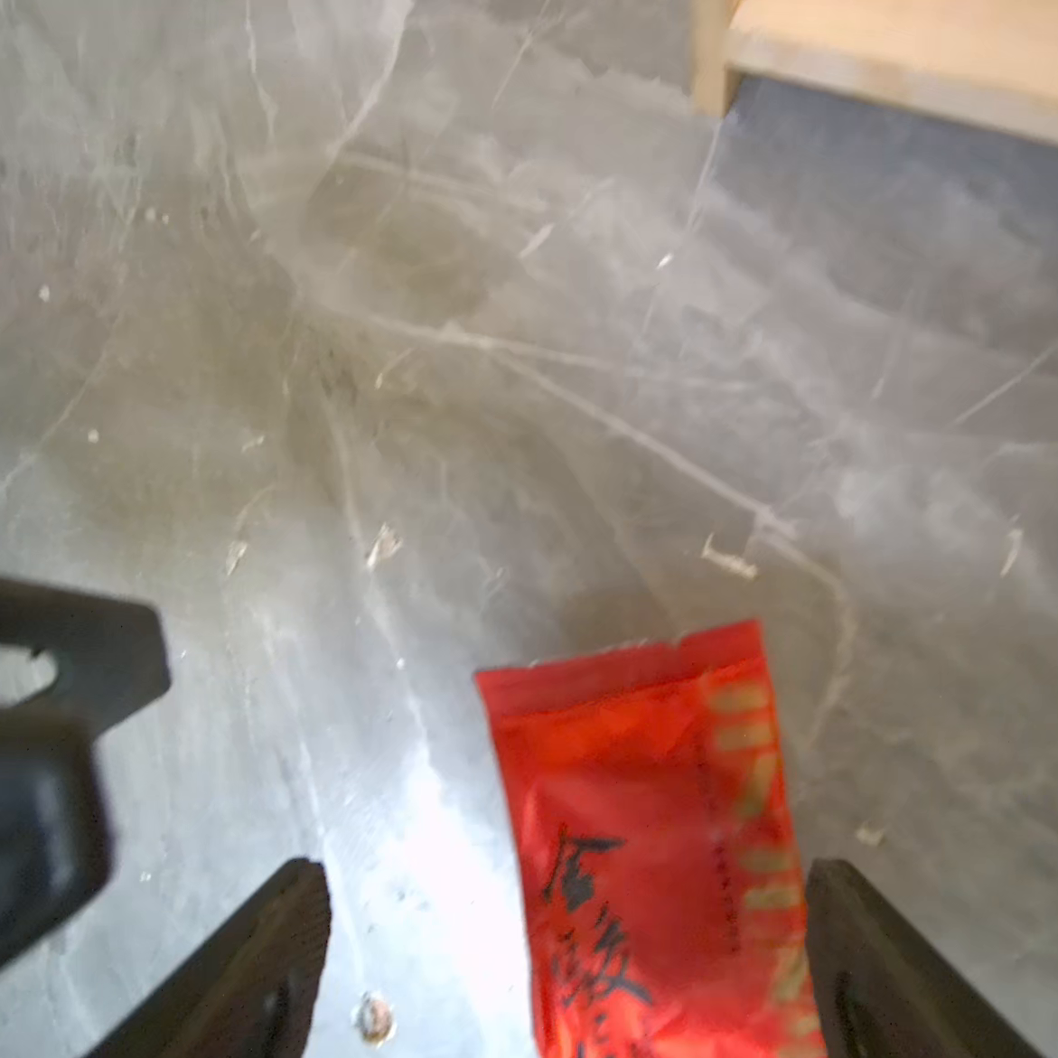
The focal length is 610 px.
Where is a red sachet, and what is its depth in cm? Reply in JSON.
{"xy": [636, 735], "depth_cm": 11.1}
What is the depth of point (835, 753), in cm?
13.3
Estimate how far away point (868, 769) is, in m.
0.13
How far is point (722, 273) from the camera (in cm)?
15.0
